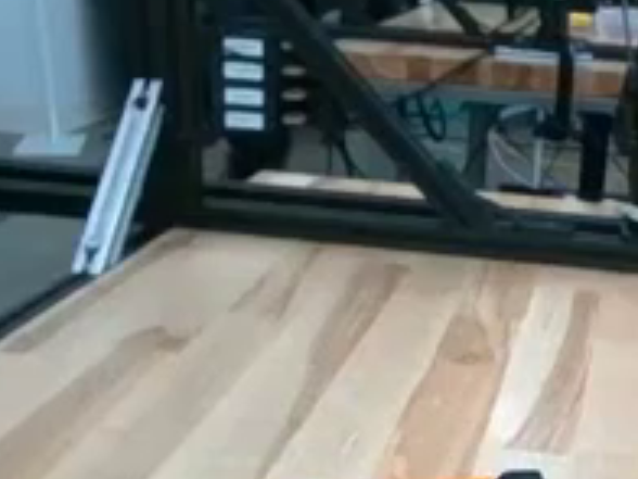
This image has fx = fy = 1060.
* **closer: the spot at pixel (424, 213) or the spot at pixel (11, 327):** spot at pixel (11, 327)
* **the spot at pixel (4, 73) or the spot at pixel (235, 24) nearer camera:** spot at pixel (235, 24)
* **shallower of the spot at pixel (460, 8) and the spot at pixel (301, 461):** spot at pixel (301, 461)
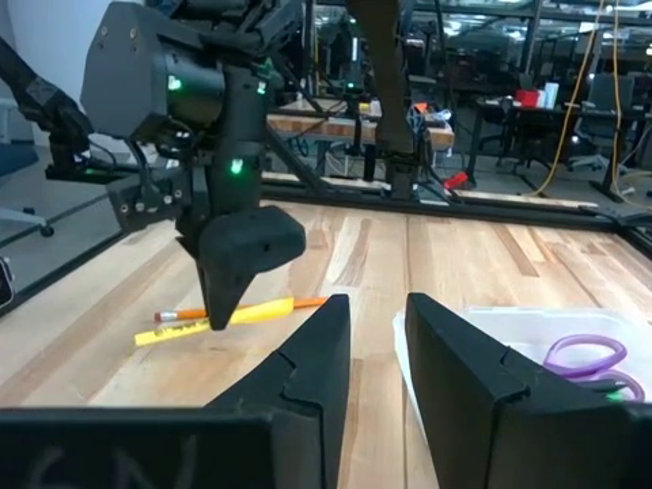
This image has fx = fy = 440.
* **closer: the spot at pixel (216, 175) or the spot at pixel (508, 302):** spot at pixel (216, 175)
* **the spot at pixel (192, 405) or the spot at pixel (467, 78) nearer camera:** spot at pixel (192, 405)
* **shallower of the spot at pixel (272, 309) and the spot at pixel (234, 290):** spot at pixel (234, 290)
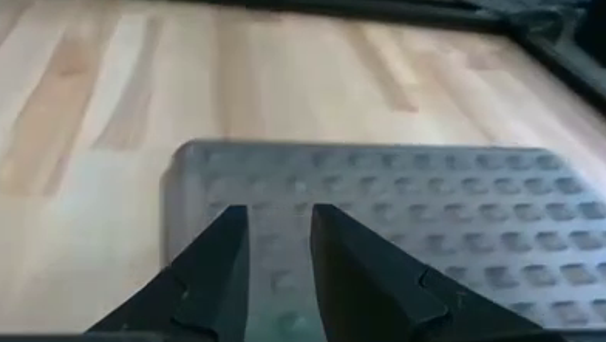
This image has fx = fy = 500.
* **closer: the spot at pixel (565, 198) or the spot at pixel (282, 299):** spot at pixel (282, 299)
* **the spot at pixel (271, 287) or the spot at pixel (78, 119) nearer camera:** spot at pixel (271, 287)
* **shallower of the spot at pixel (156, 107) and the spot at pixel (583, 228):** spot at pixel (583, 228)
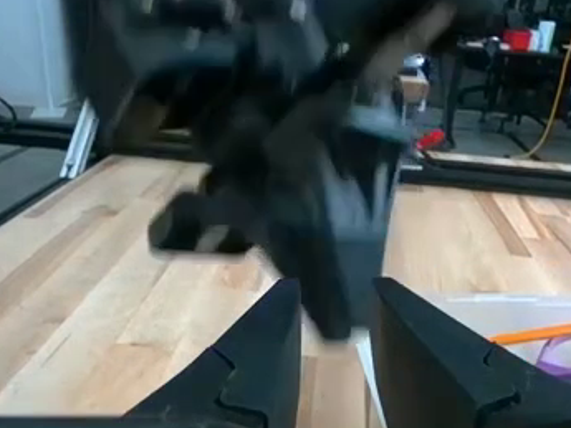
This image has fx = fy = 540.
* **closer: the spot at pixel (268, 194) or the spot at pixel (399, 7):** spot at pixel (399, 7)
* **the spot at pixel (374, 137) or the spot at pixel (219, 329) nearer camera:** spot at pixel (374, 137)
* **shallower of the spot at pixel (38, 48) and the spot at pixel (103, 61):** spot at pixel (103, 61)
